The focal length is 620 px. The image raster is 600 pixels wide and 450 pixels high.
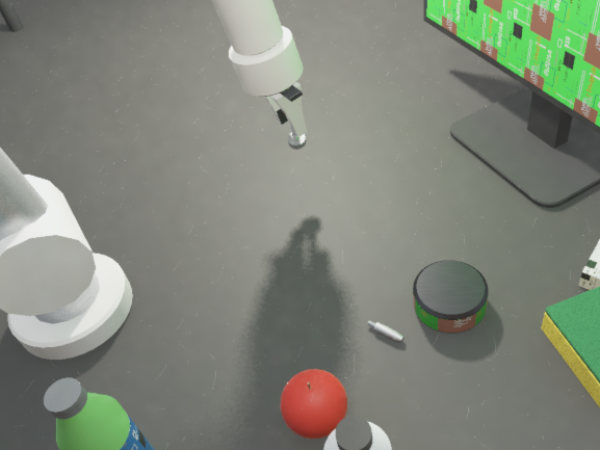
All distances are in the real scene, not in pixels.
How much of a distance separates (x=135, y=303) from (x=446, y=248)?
0.400 m

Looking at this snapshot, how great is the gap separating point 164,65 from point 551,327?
0.852 meters

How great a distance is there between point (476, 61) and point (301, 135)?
43.5 cm

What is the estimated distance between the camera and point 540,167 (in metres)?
0.845

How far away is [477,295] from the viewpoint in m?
0.688

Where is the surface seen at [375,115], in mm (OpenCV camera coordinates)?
(122, -175, 994)

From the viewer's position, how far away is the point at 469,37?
91.4 cm

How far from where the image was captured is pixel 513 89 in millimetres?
989

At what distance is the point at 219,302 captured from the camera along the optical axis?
78.2 centimetres

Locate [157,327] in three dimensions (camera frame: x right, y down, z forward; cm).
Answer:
(-17.3, 12.5, 77.0)

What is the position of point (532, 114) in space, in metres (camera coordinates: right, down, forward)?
(0.334, -0.158, 0.876)

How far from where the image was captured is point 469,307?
67.9 centimetres

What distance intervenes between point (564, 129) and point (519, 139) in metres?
0.065

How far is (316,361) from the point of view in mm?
704

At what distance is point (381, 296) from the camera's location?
750 millimetres

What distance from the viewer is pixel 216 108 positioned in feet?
3.511
